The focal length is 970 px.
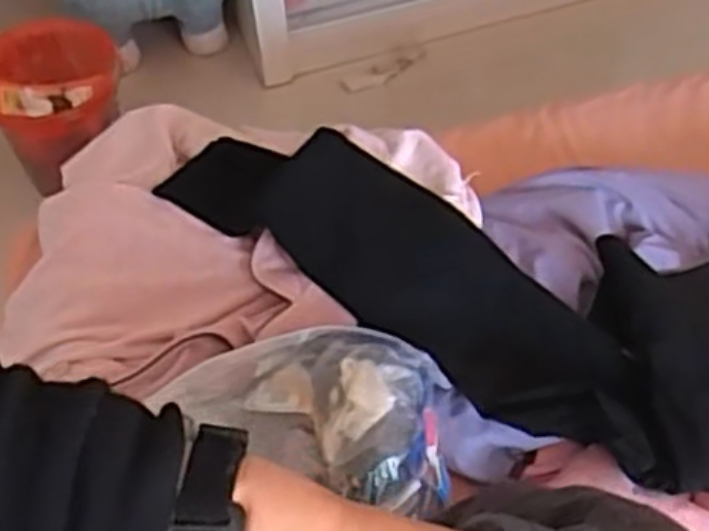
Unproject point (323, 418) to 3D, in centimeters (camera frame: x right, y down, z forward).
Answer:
(-2.6, 12.8, 80.8)

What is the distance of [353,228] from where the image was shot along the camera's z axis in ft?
3.014

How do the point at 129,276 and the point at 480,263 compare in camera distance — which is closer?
the point at 480,263

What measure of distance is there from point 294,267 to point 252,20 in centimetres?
128.0

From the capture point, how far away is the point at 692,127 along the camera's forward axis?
4.058 ft

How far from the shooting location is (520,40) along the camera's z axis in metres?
2.249

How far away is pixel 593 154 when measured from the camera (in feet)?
4.051

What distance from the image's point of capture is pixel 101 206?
1.041m

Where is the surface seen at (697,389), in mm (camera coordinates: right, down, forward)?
(310, 112, 864)

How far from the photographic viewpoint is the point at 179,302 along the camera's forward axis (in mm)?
967

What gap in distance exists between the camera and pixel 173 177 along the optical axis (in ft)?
3.350

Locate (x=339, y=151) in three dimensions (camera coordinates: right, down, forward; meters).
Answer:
(-0.014, -0.111, 0.949)

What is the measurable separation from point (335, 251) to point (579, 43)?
5.091 ft

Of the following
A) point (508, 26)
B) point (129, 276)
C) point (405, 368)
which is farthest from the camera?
point (508, 26)

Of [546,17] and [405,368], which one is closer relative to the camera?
[405,368]

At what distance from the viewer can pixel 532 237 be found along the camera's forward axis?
1025 mm

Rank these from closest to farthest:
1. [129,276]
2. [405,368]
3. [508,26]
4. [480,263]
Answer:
[405,368] < [480,263] < [129,276] < [508,26]

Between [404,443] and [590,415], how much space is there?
6.48 inches

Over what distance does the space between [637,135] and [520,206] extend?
10.84 inches

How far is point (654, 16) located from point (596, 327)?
5.084ft

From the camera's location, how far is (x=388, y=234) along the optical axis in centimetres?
91.5

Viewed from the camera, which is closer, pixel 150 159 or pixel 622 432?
pixel 622 432

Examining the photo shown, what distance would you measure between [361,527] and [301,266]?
0.554 metres
